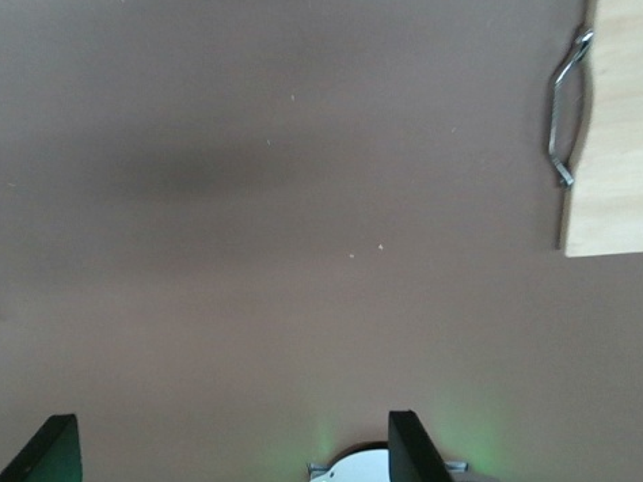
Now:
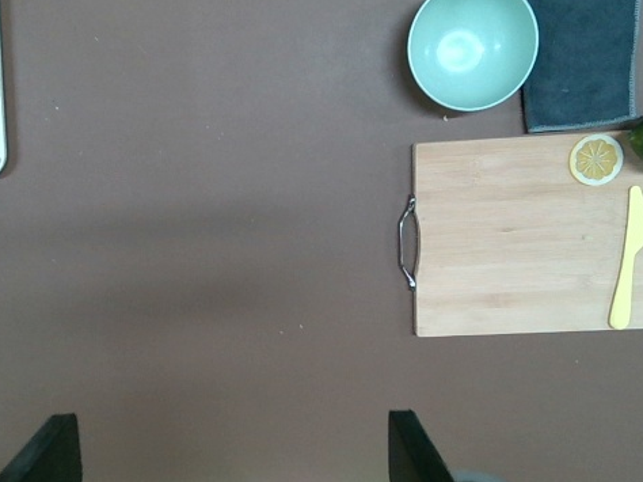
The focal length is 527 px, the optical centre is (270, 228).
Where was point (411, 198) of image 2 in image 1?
[583, 35]
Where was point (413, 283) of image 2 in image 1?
[568, 179]
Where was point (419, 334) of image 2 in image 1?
[569, 253]
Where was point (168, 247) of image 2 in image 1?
[172, 147]
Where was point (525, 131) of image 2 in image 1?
out of view
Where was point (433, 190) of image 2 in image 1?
[632, 15]
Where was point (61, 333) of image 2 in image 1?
[57, 265]
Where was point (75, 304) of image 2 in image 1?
[63, 231]
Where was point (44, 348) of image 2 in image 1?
[41, 282]
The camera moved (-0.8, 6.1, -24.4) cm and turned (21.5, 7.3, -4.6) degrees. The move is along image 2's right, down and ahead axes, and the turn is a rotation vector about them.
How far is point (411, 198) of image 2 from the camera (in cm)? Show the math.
Same point in image 1: (583, 35)
Lens distortion: small
Without the rotation = (583, 35) rotated by (-21.5, -7.3, 4.6) degrees = (490, 266)
Shift in x = 490 - 411 = 79 px
Pixels from centre = 490 - 270 = 220 px
Depth = (focal length * move right - pixels from centre * move ahead) / shift = (527 * (-0.8) - 220 * (-24.4)) / 79 = (-421.6 - (-5368)) / 79 = 4946.4 / 79 = 62.6 cm
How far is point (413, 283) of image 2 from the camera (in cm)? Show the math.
Same point in image 1: (568, 179)
Lens distortion: small
Without the rotation = (568, 179) rotated by (-21.5, -7.3, 4.6) degrees = (490, 399)
Shift in y = 399 - 283 = 116 px
Pixels from centre = 399 - 228 = 171 px
Depth = (focal length * move down - pixels from centre * move ahead) / shift = (527 * 6.1 - 171 * (-24.4)) / 116 = (3214.7 - (-4172.4)) / 116 = 7387.1 / 116 = 63.7 cm
